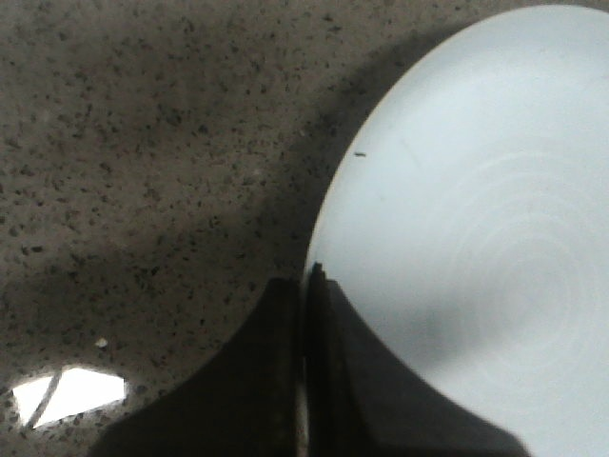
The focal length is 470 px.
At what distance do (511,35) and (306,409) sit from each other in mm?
139

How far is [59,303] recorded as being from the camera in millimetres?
136

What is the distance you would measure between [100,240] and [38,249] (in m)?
0.017

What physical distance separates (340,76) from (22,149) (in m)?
0.100

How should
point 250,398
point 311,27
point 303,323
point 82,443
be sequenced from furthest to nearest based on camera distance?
point 311,27
point 82,443
point 303,323
point 250,398

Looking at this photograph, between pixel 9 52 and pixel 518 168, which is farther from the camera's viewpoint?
pixel 518 168

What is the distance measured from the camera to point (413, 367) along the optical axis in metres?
0.157

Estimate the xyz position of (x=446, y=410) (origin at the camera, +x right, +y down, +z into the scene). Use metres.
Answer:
(0.020, 0.029, 0.067)

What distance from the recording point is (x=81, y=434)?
0.447 feet

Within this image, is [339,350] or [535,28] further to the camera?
[535,28]

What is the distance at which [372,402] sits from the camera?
0.221 ft

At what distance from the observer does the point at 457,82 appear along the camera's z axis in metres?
0.161

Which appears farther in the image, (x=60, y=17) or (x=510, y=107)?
(x=510, y=107)

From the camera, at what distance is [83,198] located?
0.458ft

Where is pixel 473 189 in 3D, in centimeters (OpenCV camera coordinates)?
(6.0, -0.6, 16.8)

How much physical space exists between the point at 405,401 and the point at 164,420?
3.4cm

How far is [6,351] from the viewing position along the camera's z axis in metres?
0.133

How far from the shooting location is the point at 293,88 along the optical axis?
0.155 m

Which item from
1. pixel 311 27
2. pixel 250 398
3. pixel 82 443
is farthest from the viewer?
pixel 311 27

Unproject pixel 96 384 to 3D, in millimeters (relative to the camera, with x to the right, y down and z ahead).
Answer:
(-61, 52, 138)

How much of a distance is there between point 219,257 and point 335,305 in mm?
55

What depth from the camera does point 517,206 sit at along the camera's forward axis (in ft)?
0.566

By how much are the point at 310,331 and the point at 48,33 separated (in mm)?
116
